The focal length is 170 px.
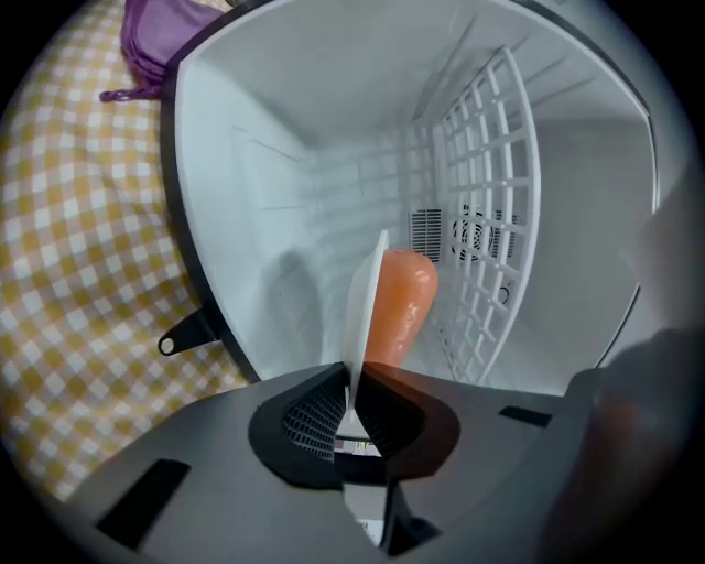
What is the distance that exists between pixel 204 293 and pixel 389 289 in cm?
11.8

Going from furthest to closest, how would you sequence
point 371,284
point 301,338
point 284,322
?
point 301,338 → point 284,322 → point 371,284

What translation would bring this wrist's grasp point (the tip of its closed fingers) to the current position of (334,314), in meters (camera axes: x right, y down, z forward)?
(-0.035, -0.001, 0.142)

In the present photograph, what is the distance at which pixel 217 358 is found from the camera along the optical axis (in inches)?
4.21

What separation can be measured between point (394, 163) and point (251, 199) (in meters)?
0.183

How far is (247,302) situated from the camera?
0.103m

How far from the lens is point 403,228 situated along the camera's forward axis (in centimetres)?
22.6

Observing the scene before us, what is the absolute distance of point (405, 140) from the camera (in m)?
0.174

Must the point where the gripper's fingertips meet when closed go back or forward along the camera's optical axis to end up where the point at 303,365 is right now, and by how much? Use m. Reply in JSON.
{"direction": "forward", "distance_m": 0.050}

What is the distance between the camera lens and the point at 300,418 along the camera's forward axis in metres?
0.064

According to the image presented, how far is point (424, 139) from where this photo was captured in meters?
0.170

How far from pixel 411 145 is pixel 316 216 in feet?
0.531

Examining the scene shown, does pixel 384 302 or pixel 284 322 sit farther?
pixel 284 322

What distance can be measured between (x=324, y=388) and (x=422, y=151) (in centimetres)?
27.3

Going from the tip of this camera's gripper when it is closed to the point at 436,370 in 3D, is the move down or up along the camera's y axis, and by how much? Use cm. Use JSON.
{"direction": "down", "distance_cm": 7.2}

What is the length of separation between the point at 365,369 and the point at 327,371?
0.90 inches

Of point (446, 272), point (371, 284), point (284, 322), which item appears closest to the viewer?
point (371, 284)

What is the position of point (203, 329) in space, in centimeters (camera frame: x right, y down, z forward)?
(-10.5, 3.5, 9.2)

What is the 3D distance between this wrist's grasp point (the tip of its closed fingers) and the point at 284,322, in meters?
0.076

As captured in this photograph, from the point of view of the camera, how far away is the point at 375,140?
0.178m

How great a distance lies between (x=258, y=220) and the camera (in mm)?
112

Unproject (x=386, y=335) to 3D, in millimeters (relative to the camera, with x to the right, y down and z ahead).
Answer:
(24, 38, 111)

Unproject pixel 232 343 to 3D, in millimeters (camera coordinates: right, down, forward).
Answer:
(-82, 43, 96)

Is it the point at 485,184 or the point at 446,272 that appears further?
the point at 446,272

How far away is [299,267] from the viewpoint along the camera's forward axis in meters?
0.171

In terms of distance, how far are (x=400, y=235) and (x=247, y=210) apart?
194mm

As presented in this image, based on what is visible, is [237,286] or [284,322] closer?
[237,286]
